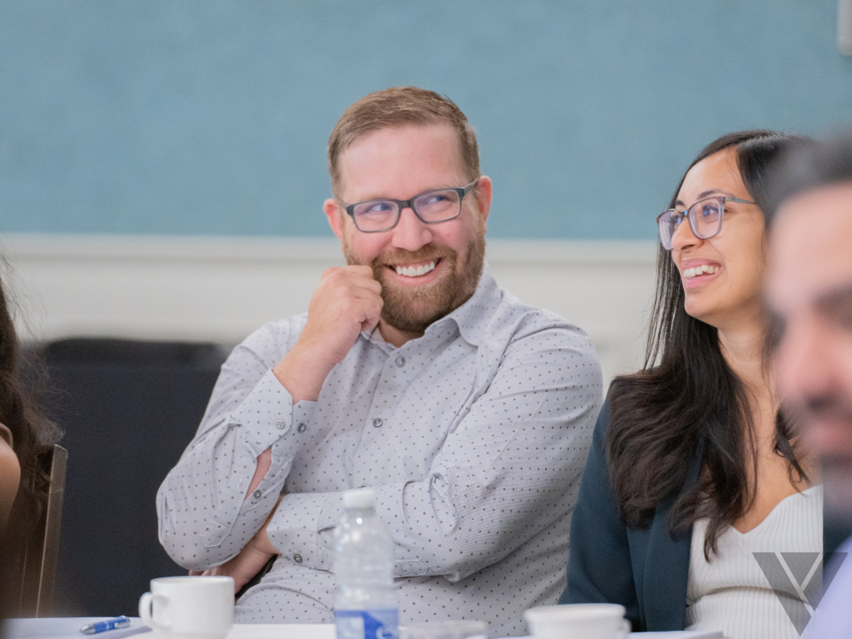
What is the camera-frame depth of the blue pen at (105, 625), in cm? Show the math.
Opposite edges: (80, 629), (130, 620)
Actual size across the line of sight ≈ 4.7 cm
Size in the image = √((130 - 80)² + (629 - 620)²) = 51 px
Focal length ≈ 3160 px
Distance from the camera = focal length × actual size / size in the image = 3160 × 4.7 / 51 = 291.2 cm
